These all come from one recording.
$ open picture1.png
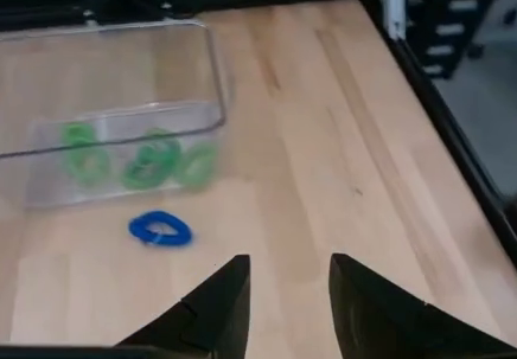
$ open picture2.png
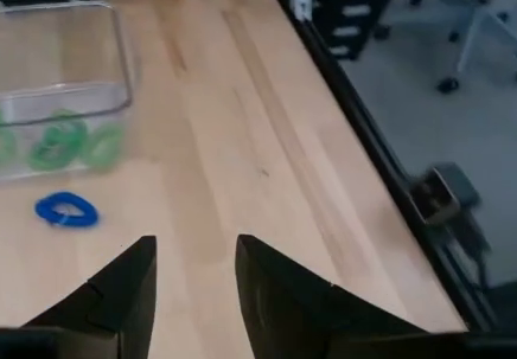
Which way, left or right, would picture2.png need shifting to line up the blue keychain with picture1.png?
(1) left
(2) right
2
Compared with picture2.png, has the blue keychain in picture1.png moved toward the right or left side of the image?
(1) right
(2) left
1
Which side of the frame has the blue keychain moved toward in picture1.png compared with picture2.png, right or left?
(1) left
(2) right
2
